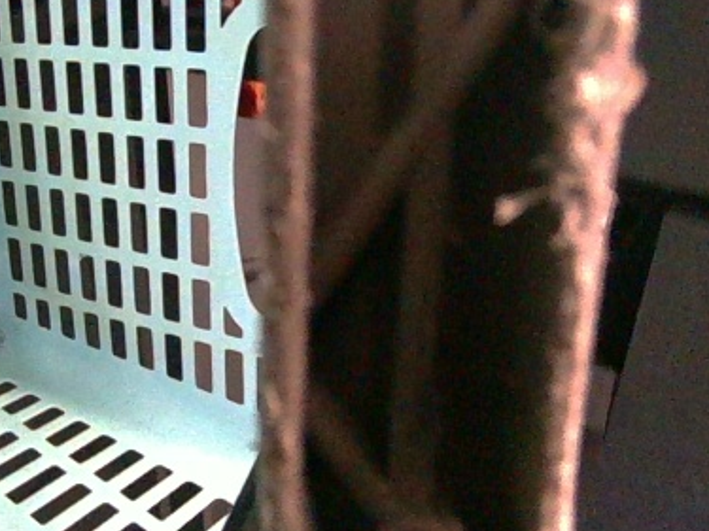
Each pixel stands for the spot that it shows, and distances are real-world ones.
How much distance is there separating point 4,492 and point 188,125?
0.502 ft

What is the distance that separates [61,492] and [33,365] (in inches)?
3.25

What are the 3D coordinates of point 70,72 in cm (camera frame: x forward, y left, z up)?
(28.7, 11.3, 7.7)

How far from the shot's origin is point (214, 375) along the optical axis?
0.304 m

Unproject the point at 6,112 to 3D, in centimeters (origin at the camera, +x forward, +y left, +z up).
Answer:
(30.6, 14.9, 6.5)

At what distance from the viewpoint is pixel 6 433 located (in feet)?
0.980

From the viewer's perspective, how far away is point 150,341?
0.313 metres

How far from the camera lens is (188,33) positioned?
261 millimetres

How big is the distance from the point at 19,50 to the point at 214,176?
103mm

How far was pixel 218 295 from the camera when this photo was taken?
0.292m

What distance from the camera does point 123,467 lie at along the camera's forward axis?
291 millimetres

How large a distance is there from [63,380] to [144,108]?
0.440 ft

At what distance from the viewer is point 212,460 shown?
0.298 metres

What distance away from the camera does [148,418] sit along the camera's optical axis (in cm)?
31.6

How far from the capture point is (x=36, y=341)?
33.9cm

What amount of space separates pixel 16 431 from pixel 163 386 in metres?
0.063

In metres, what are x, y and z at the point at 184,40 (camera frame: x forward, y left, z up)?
(0.263, 0.061, 0.081)
